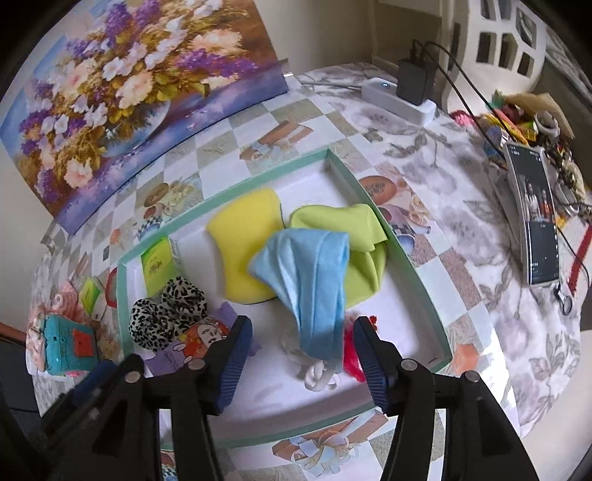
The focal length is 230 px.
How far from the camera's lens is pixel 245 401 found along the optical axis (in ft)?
0.57

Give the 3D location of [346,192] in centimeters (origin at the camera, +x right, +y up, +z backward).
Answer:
(4.8, 7.1, -22.4)

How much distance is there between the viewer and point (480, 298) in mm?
166

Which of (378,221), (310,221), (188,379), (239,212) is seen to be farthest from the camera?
(239,212)

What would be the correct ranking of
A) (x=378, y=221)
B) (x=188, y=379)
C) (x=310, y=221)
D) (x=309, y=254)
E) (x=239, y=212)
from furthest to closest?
(x=239, y=212) > (x=378, y=221) > (x=310, y=221) > (x=309, y=254) > (x=188, y=379)

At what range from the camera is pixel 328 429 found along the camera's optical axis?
155 millimetres

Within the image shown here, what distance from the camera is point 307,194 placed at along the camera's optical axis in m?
0.23

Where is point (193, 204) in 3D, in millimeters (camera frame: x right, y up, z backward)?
(-138, 73, -266)

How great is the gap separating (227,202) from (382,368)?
219mm

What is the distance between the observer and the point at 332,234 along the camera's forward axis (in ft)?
0.40

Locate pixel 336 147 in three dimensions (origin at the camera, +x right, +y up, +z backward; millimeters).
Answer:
(45, 141, -257)

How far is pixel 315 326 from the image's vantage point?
0.13m

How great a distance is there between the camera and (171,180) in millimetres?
296

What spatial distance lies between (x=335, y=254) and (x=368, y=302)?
92mm

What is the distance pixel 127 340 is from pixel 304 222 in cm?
23.3

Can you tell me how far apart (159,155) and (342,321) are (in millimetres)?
422

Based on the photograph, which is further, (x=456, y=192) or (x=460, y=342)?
(x=456, y=192)

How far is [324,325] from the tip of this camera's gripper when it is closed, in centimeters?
1.4

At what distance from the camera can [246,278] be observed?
182 mm

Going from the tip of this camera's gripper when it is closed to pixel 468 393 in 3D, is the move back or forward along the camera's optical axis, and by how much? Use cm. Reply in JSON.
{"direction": "back", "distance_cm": 7.6}

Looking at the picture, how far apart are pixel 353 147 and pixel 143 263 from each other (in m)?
0.29

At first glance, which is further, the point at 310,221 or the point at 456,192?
the point at 456,192

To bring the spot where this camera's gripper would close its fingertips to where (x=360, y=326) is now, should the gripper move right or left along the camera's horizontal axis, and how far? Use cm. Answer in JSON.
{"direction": "right", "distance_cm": 2.8}

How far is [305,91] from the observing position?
316 mm

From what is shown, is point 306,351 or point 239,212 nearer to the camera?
point 306,351

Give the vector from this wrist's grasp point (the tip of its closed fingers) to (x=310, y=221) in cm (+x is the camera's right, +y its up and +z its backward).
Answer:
(0.6, 6.3, -2.3)

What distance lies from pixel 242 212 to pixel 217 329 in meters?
0.11
